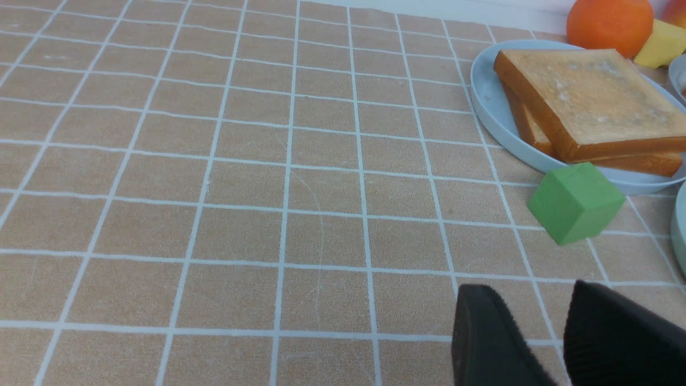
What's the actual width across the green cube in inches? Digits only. 1.8
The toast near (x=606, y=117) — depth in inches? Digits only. 13.5
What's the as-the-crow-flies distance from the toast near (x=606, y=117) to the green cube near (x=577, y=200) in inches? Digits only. 4.3
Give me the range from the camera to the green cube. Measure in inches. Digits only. 10.6
